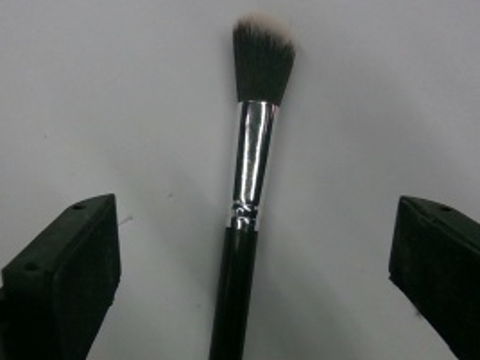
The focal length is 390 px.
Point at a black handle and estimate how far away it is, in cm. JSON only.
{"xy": [239, 253], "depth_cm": 13.4}
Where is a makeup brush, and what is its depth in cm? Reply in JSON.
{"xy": [265, 51], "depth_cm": 13.8}
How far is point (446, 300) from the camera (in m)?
0.078
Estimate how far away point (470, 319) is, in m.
0.072
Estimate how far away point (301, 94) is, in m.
0.148
